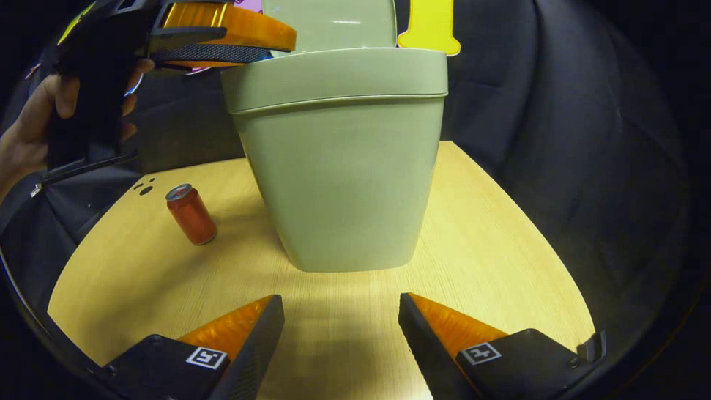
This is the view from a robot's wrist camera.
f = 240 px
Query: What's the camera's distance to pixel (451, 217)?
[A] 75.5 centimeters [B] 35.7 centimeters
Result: B
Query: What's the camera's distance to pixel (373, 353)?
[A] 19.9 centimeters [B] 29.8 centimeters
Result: A
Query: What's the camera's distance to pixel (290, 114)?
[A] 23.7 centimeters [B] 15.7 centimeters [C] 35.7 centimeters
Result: B
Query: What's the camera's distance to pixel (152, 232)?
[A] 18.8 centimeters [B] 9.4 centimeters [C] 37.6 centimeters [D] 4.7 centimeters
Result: C
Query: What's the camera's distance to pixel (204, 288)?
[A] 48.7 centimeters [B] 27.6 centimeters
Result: B
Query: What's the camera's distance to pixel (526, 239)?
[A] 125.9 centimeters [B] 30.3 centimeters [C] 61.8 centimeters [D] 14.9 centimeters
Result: B
